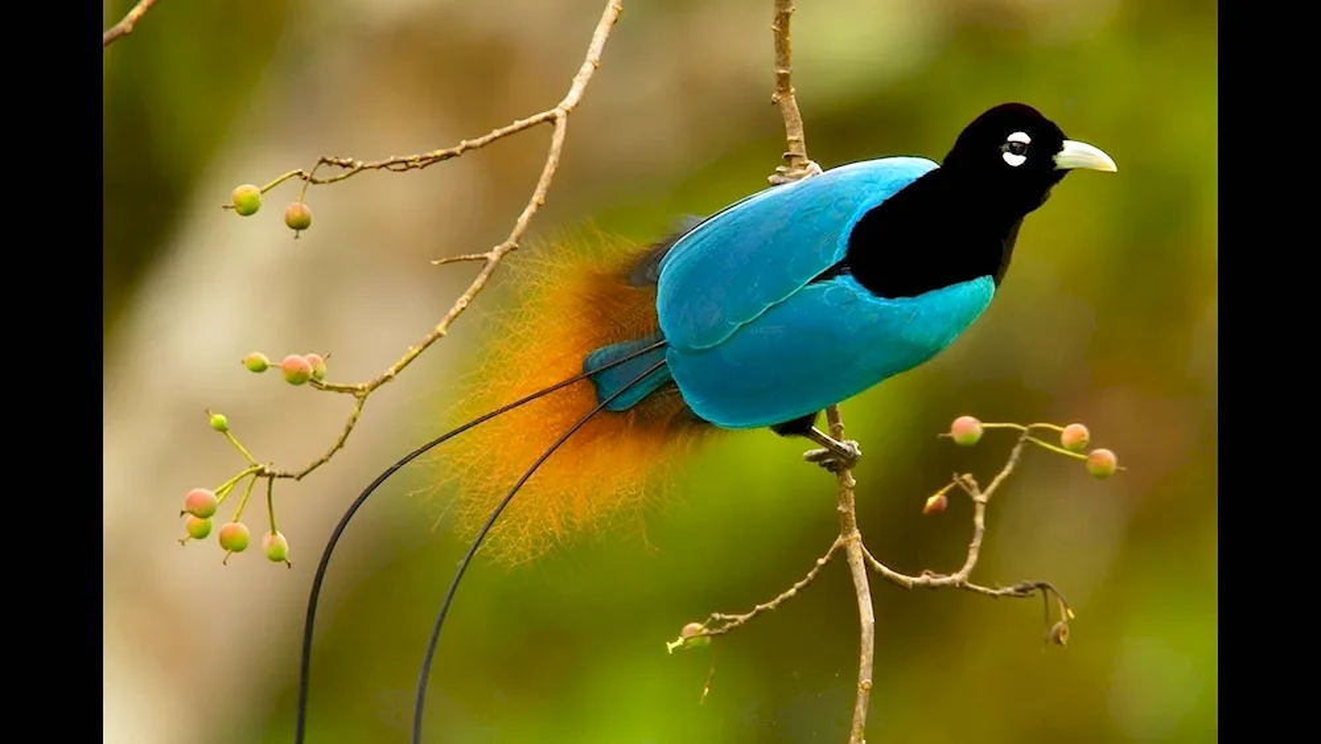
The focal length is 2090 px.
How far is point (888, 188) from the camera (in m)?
0.823
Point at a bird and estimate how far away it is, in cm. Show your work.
Position in the image: (741, 325)
Opposite edges: (435, 479), (1090, 146)
Apparent size = √((1090 - 435)² + (479 - 146)²) = 735 px
Actual size ≈ 29.0 cm
Distance from the camera = focal length · actual size / apparent size = 2090 · 29.0 / 735 = 82.5 cm
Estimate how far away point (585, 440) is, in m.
0.862
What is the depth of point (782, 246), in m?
0.817
